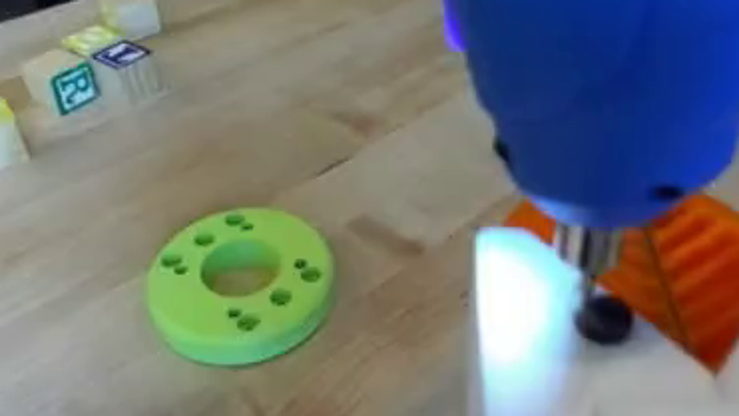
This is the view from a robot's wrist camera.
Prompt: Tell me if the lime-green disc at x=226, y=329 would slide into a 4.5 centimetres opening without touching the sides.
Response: no

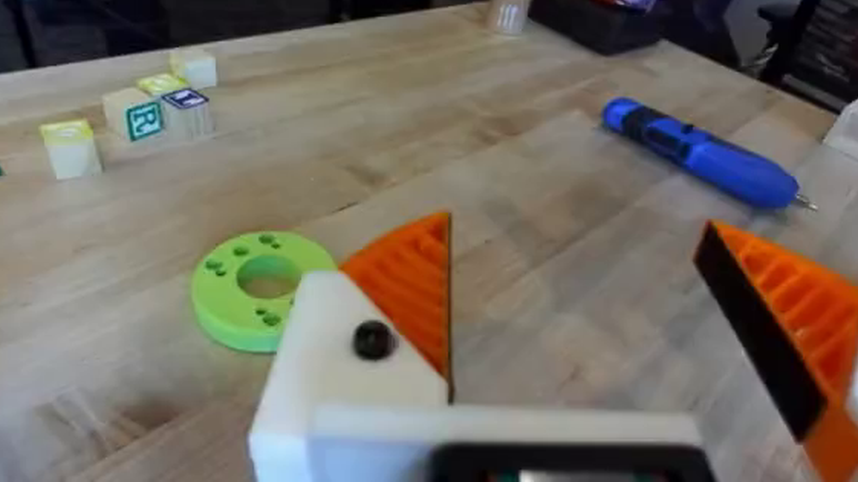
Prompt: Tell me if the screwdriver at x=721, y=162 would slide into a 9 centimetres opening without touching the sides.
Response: yes

